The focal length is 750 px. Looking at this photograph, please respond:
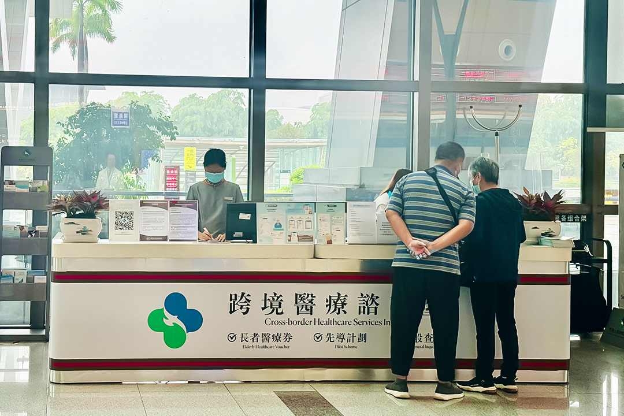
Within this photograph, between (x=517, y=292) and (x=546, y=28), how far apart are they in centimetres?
365

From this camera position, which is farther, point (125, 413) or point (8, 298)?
point (8, 298)

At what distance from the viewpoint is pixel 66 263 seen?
514 centimetres

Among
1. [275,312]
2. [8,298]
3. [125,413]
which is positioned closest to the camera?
[125,413]

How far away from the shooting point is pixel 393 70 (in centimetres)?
775

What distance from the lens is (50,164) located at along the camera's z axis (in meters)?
6.87

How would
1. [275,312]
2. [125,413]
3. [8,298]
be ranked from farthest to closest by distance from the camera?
[8,298]
[275,312]
[125,413]

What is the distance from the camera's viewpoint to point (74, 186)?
290 inches

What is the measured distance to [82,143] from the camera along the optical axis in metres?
7.36

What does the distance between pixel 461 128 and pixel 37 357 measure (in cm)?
464

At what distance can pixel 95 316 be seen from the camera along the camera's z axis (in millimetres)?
5164

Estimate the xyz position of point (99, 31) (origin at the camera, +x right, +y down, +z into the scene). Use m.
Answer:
(-2.08, -1.73, 7.35)

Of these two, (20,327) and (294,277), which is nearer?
(294,277)

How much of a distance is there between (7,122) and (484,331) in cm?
491

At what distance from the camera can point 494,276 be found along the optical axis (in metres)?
5.12

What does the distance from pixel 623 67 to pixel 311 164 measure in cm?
344

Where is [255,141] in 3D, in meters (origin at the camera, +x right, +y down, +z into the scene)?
(-0.56, -0.67, 7.50)

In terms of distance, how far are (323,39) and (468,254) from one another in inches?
130

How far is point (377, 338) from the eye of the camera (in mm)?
5441

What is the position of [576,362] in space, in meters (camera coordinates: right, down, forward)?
(2.20, 1.29, 6.26)

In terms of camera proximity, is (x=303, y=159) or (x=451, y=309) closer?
(x=451, y=309)

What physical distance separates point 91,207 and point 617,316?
487 cm

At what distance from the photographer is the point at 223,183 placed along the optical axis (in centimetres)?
635
